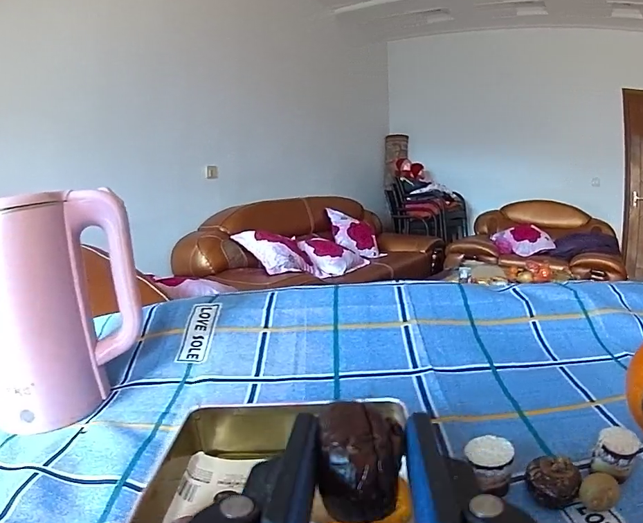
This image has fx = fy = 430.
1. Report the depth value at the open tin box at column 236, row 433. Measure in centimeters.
28
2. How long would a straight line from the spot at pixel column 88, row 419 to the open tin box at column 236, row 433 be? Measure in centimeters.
18
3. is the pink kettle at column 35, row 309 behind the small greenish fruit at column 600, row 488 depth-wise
Yes
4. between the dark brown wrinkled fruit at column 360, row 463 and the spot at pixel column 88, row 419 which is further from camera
spot at pixel column 88, row 419
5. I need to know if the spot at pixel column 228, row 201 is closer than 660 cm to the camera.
Yes
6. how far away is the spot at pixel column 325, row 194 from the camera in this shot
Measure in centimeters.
385
